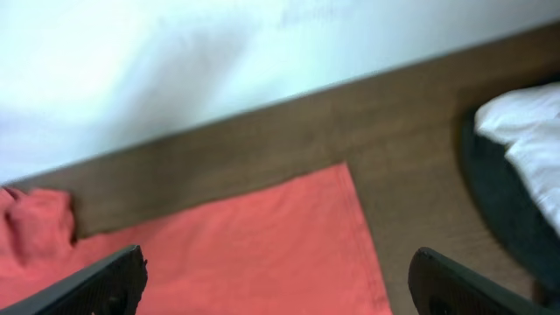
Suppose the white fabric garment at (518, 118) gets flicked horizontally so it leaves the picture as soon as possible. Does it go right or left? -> Right
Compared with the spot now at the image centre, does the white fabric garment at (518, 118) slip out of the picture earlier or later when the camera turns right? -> Later
